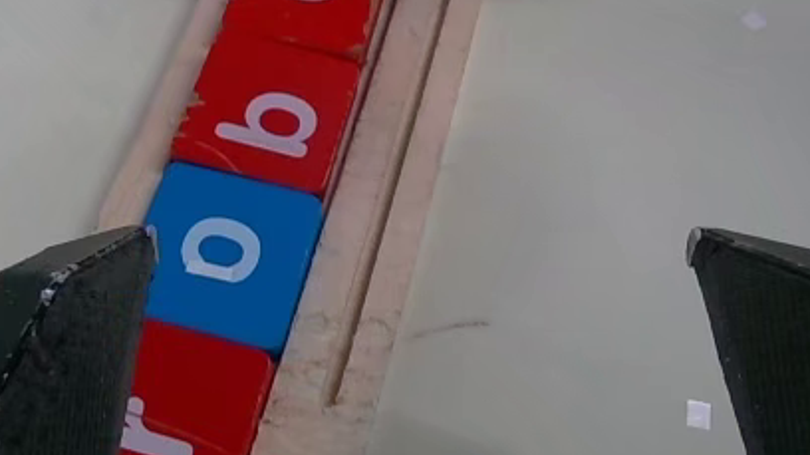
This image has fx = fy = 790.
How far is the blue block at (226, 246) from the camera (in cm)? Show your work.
Actual span ≈ 3.0 cm
Endpoints: (200, 331), (247, 179)
Span in the image = √((247 − 200)² + (331 − 179)²) = 159 px
Distance = focal length × actual span ÷ span in the image = 790 × 3.0 ÷ 159 = 14.9 cm
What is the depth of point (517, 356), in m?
0.14
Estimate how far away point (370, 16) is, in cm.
16.7
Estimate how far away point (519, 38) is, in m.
0.17
